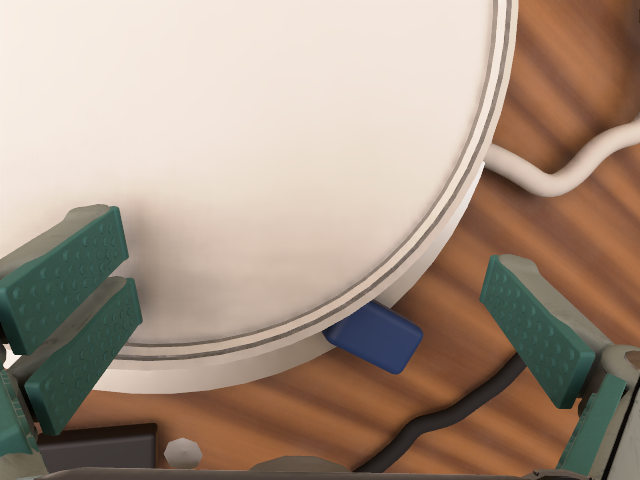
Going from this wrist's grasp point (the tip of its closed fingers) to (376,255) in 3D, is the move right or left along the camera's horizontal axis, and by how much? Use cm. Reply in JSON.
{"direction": "right", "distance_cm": 2.8}

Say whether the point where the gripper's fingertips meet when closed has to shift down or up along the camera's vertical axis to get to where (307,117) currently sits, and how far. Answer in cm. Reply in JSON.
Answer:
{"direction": "up", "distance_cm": 5.8}

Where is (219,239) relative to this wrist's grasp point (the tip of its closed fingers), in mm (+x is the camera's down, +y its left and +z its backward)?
(-11, 35, -17)

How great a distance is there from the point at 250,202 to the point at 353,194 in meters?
0.042

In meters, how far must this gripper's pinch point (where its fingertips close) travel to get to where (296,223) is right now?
0.030

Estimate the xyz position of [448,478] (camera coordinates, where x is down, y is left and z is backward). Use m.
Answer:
(0.013, -0.007, -0.022)

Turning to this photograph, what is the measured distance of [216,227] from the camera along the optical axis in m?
0.148

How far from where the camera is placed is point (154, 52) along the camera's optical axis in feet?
0.431

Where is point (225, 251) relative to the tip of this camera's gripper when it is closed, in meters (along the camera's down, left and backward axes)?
(-0.006, 0.033, -0.018)

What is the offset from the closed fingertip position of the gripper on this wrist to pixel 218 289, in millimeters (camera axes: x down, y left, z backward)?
(9, 37, -21)

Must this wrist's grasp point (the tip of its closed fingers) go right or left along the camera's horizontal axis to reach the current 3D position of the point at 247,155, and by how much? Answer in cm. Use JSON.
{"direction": "left", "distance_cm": 2.4}

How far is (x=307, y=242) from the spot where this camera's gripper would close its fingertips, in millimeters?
28

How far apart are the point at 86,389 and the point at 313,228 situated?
93 millimetres

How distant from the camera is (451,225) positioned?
25.6 cm

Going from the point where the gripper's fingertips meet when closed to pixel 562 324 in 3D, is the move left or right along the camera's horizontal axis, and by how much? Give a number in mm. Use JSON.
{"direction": "right", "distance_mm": 64}

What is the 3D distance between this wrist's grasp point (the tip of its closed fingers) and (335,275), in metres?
0.034

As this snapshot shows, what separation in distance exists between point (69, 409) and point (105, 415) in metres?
0.157

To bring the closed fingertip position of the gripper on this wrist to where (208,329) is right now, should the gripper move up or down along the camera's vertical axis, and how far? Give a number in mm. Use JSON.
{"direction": "down", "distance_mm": 25}

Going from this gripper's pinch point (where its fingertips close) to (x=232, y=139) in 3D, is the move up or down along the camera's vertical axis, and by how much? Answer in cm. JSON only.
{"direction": "up", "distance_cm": 4.8}

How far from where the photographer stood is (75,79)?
0.127 m
